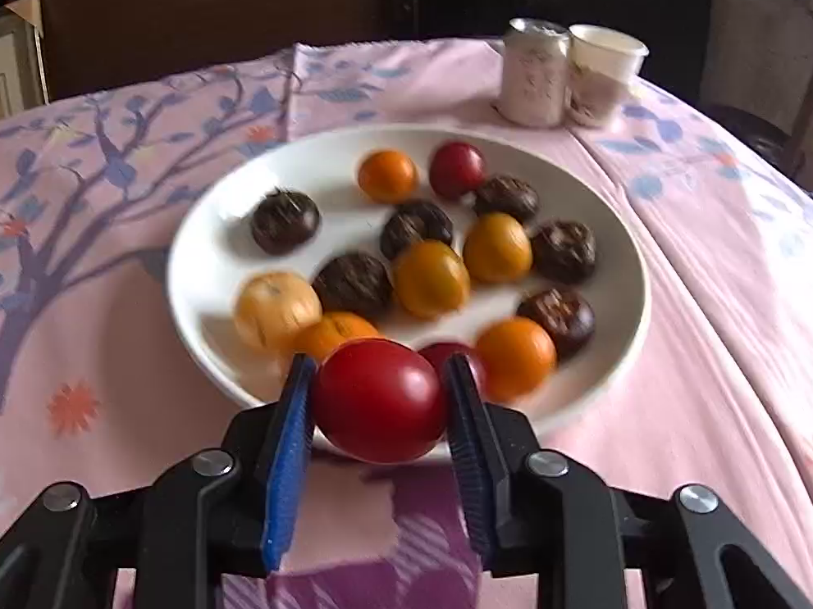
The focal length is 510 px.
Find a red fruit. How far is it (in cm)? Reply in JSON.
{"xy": [381, 399], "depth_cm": 10.4}
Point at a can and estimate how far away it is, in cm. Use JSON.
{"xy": [534, 74], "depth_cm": 40.4}
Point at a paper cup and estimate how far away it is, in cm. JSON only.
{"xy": [605, 74], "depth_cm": 39.7}
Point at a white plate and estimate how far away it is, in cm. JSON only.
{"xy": [623, 328], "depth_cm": 22.0}
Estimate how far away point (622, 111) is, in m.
0.46
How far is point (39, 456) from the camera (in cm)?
18.9
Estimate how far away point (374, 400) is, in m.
0.10
